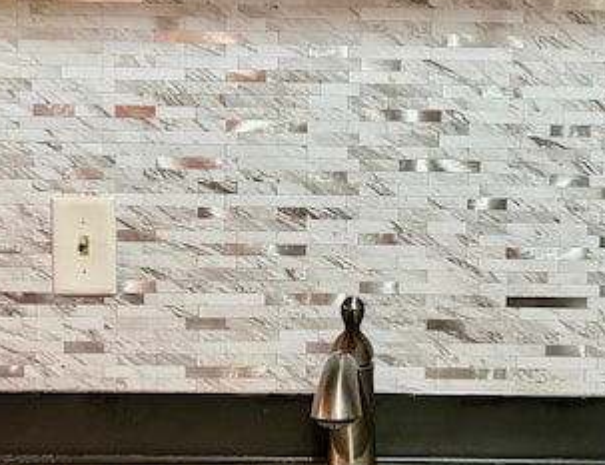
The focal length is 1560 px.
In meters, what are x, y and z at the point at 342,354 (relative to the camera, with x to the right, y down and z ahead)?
(0.04, 0.13, 1.61)

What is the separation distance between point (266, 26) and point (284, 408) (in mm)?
426

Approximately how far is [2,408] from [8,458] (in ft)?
0.19

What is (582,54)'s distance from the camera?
173 cm

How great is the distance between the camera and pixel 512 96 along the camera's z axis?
68.1 inches

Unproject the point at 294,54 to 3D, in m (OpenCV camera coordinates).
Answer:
(-0.01, -0.20, 1.74)

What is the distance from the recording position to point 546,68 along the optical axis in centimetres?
173

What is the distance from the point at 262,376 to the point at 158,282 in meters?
0.16

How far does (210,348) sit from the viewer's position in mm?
1762

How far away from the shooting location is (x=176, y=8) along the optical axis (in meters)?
1.74

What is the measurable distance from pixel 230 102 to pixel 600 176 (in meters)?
0.42

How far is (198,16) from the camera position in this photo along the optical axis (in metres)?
1.74

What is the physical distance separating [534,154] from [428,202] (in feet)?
0.42

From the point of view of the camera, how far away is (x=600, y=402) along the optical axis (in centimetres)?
174

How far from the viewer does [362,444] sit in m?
1.68

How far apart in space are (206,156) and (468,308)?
13.3 inches

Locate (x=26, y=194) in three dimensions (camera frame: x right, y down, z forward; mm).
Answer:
(-308, -42, 1753)

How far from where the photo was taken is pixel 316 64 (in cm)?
174
